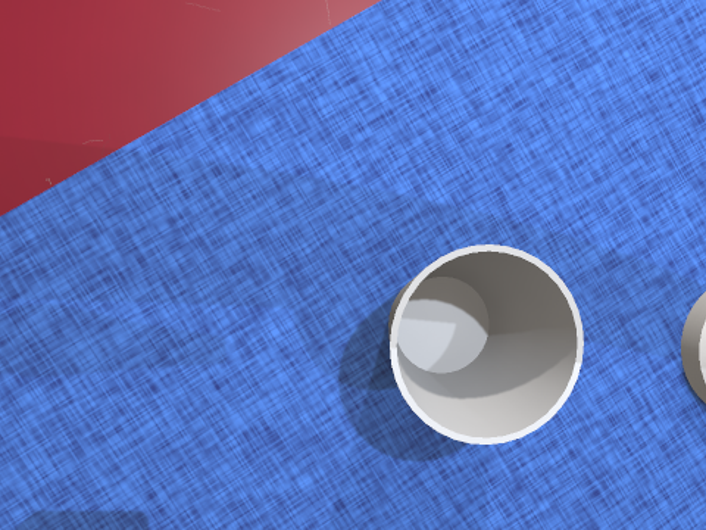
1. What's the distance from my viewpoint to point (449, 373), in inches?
13.8
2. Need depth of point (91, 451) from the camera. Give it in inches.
13.3
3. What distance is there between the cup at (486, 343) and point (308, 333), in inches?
4.1
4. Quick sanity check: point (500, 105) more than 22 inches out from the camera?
Nope.
